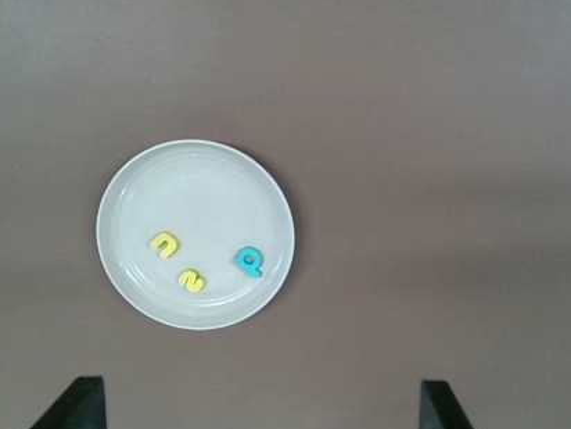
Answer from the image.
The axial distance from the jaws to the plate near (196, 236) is 39 centimetres.
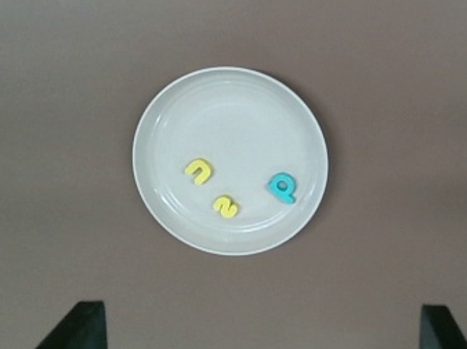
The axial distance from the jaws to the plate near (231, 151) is 39 centimetres.
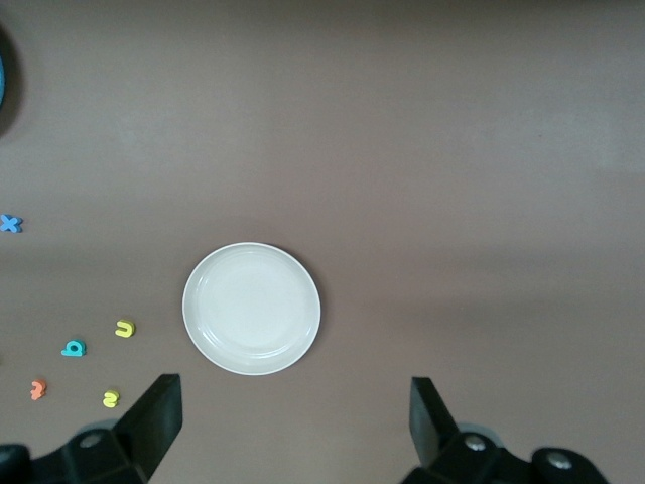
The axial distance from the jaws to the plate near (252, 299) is 41 centimetres.
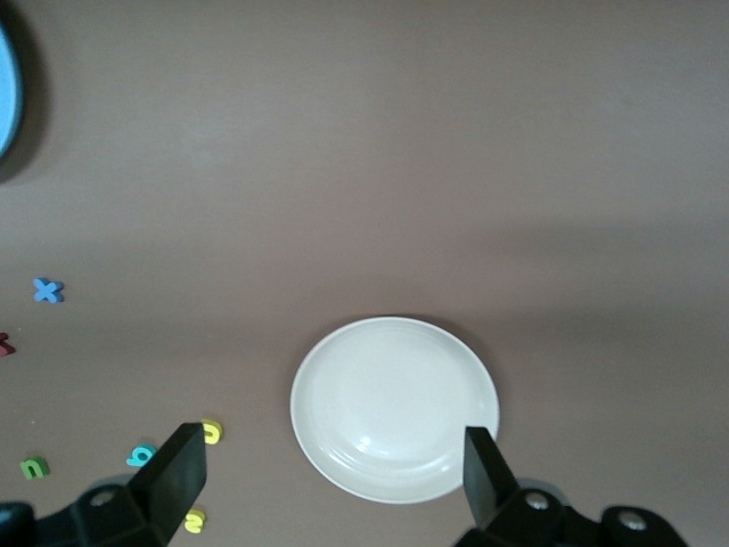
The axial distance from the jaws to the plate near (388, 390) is 27 centimetres.
